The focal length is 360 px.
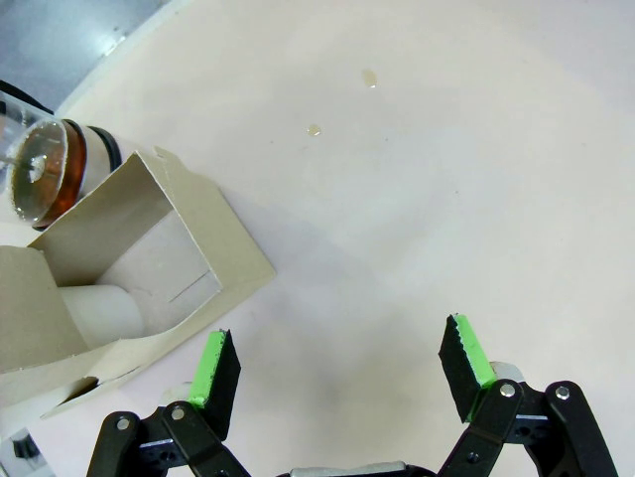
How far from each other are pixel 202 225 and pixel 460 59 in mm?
218

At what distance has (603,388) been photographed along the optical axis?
205 mm

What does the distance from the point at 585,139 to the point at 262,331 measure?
286 millimetres

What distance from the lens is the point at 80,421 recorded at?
10.63 inches

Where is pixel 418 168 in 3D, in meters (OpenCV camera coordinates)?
(0.068, -0.051, 0.235)

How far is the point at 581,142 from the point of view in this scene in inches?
8.52

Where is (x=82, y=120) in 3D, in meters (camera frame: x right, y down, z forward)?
(-0.225, -0.118, 0.280)

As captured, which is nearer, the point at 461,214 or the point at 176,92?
the point at 461,214

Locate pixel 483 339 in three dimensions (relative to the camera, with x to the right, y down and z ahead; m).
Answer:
(0.114, 0.066, 0.224)

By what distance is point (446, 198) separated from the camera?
0.23 metres

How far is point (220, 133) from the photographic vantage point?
257mm

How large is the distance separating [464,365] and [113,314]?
9.16 inches

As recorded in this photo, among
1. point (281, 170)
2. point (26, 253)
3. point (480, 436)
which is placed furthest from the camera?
point (281, 170)

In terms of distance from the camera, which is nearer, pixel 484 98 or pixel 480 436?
pixel 480 436

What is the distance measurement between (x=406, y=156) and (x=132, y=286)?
0.23 m

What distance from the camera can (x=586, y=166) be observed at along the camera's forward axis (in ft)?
0.71

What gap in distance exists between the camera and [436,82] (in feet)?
0.77

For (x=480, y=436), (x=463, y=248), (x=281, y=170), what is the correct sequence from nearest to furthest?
(x=480, y=436), (x=463, y=248), (x=281, y=170)

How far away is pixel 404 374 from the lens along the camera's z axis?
23.1 cm

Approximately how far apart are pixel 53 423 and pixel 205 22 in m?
0.43

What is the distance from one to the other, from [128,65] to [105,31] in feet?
5.57

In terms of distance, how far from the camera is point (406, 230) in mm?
235
